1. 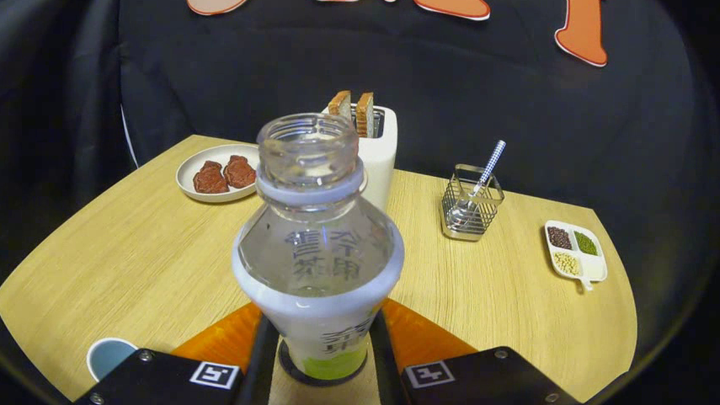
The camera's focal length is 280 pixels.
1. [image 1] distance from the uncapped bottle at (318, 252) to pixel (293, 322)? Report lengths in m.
0.034 m
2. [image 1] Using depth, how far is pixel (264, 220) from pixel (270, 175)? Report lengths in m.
0.021 m
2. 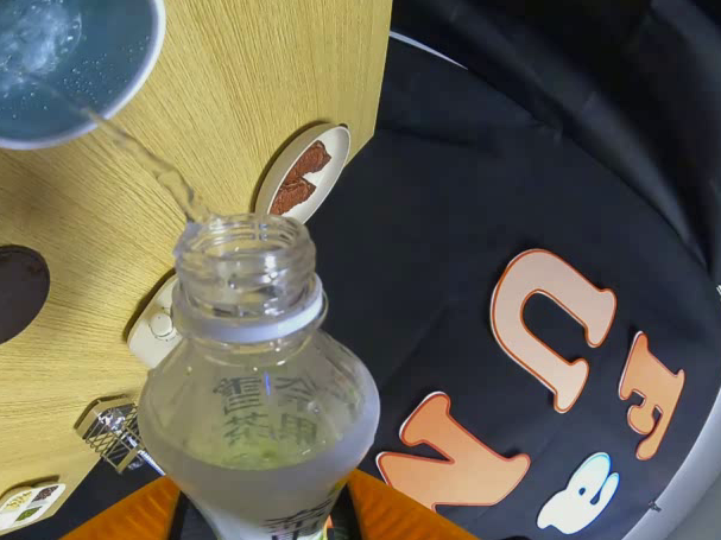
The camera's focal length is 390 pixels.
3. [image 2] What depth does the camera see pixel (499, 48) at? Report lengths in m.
0.801 m
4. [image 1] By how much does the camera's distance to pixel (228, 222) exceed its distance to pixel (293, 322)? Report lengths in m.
0.313 m
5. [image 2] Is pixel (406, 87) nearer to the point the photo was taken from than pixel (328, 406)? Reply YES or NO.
NO
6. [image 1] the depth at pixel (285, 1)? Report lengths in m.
0.421 m
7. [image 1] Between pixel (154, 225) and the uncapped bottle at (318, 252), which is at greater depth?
pixel (154, 225)
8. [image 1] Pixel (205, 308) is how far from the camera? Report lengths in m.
0.255 m
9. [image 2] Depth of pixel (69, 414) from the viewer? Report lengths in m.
0.387 m
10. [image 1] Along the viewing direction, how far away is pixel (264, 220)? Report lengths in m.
0.087 m
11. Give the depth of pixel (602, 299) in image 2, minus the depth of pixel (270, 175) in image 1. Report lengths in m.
0.731 m
